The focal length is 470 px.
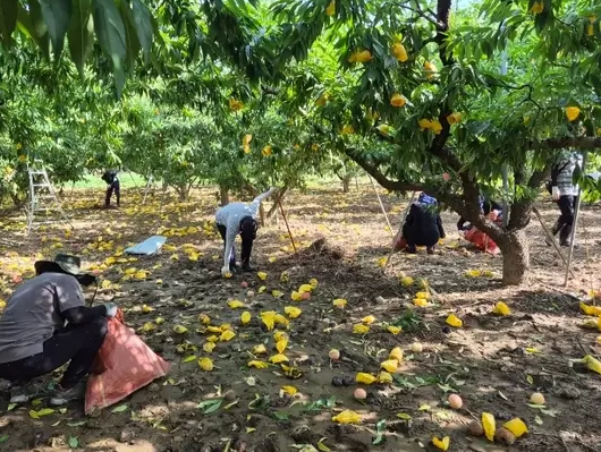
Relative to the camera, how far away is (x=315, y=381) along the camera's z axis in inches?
122

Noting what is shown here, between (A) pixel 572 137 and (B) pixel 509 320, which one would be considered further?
(B) pixel 509 320

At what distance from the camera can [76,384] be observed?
3.08 m

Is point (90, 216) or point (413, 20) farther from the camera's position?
point (90, 216)

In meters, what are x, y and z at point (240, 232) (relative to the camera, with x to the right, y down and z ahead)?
(-0.75, 0.09, 5.93)

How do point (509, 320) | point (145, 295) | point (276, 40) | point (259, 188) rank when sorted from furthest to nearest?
1. point (259, 188)
2. point (145, 295)
3. point (509, 320)
4. point (276, 40)

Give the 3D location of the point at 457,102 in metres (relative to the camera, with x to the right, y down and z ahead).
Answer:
(1.07, -0.84, 3.25)

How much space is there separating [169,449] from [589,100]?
2.99 meters

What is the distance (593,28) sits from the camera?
246 cm

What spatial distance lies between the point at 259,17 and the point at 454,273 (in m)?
3.58

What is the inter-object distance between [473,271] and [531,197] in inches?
53.0

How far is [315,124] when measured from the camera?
4751mm

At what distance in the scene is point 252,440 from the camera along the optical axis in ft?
8.10

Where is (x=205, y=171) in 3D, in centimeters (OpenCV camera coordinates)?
(-193, -111, 960)

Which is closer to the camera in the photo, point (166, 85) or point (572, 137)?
point (572, 137)

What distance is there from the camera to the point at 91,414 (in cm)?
277

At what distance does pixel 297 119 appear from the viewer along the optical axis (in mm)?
5024

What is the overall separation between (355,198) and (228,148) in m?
7.02

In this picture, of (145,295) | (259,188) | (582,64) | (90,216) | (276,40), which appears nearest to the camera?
(582,64)

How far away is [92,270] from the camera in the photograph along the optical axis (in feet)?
21.3

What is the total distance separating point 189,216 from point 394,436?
949 centimetres

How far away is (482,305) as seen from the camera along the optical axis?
4.31 metres

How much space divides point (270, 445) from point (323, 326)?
1699 millimetres
